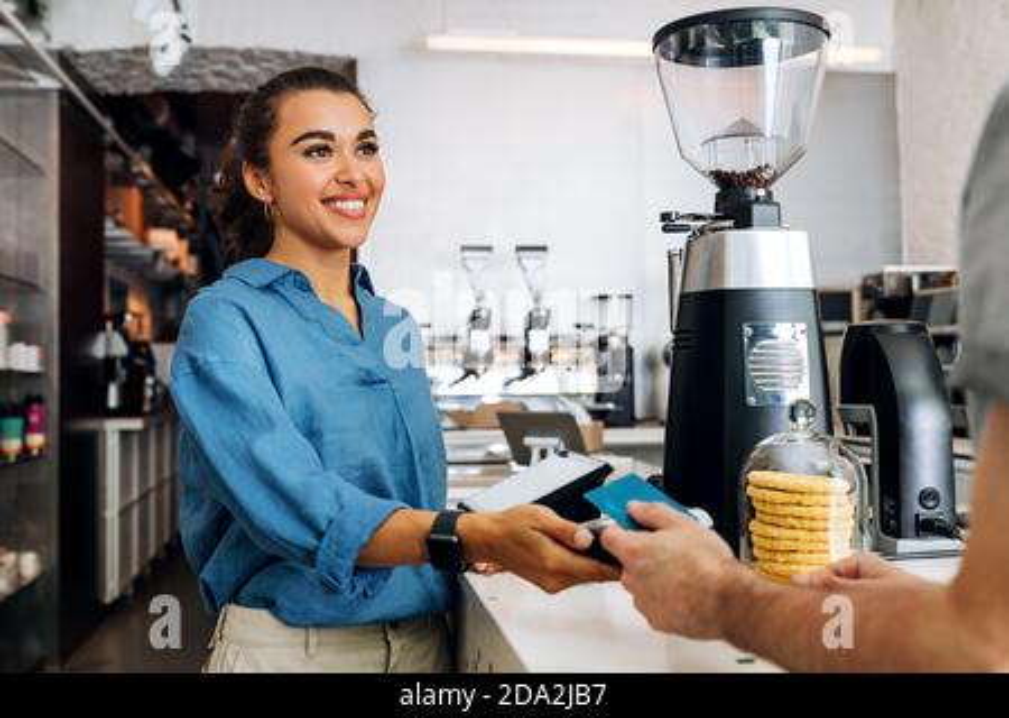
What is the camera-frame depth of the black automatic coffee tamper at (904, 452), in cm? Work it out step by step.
Opposite edges: (887, 321), (907, 556)
True size across the line of sight ≈ 22.7 cm
Size in pixels = √((907 - 887)² + (556 - 321)²) = 236 px
Focal length ≈ 970 px
Depth = focal length · true size / size in pixels = 970 · 22.7 / 236 = 93.3 cm
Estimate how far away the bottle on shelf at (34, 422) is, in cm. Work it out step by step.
Opposite edges: (36, 395), (36, 456)
True size across the line of sight ≈ 17.6 cm
Size in pixels = 456 - 395 = 61 px
Depth = focal length · true size / size in pixels = 970 · 17.6 / 61 = 279.9 cm
